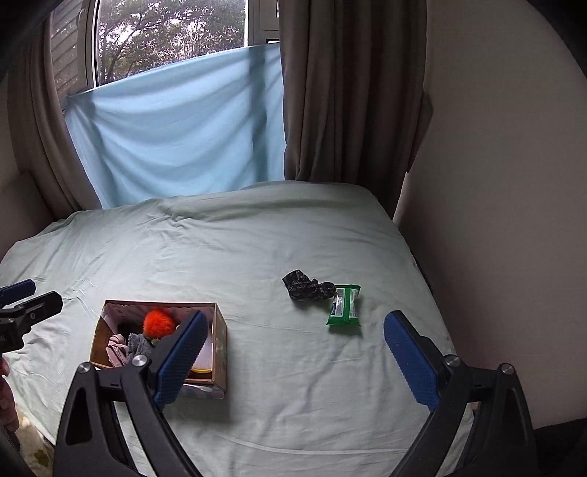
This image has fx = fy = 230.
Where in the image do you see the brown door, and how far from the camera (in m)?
This photo doesn't show any brown door.
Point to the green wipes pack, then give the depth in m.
(345, 306), 0.473 m
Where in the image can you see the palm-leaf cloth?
I can't answer that: there isn't a palm-leaf cloth in the photo.
